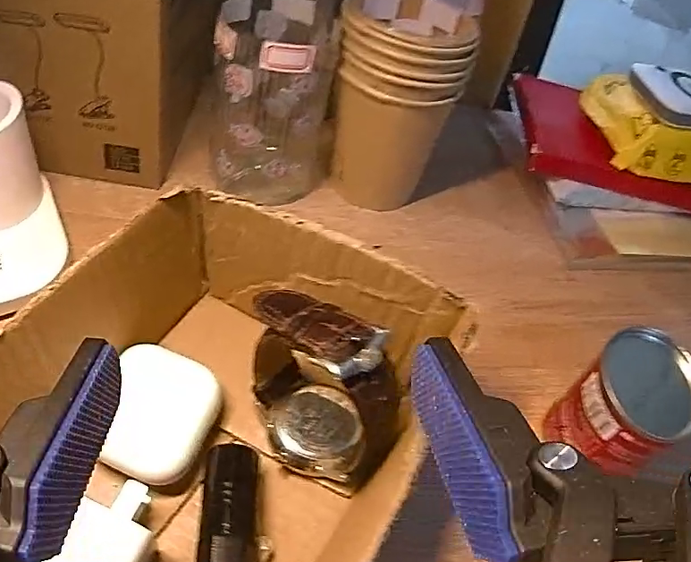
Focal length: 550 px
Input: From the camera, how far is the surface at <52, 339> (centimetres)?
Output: Its depth is about 17.1 centimetres.
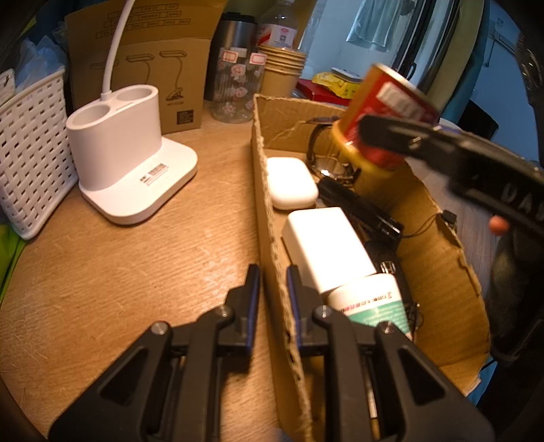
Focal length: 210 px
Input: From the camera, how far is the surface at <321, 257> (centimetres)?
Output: Its depth is about 11.9 centimetres.
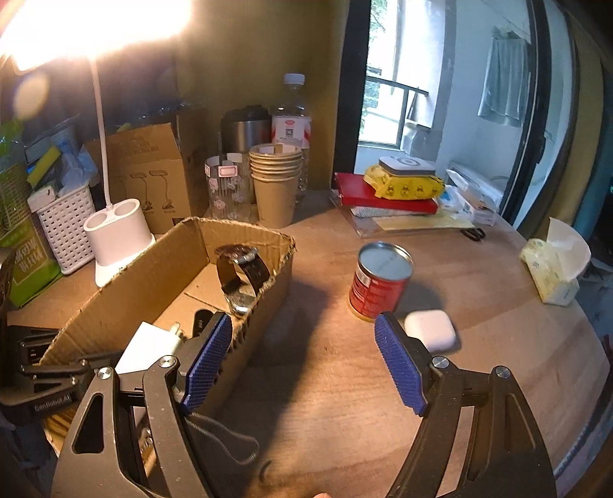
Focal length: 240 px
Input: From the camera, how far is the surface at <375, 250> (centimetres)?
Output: Its depth is about 22.0 centimetres.
